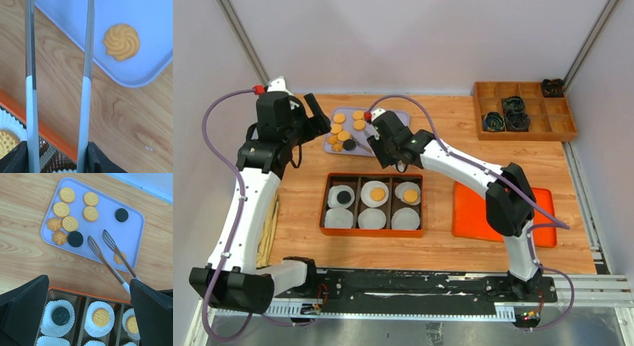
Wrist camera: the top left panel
### Ignore everything else; how wide is the swirl cookie at (120, 41)?
Something like 39 mm.

